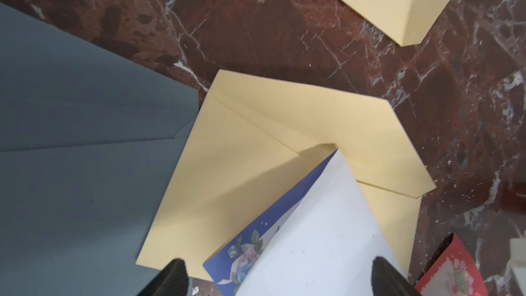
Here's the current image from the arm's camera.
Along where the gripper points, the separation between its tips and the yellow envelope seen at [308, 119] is 11 cm.
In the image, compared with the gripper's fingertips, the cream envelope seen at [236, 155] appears higher.
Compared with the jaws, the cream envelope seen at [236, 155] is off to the left.
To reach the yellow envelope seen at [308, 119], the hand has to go right.
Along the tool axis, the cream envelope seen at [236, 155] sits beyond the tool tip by 8 cm.
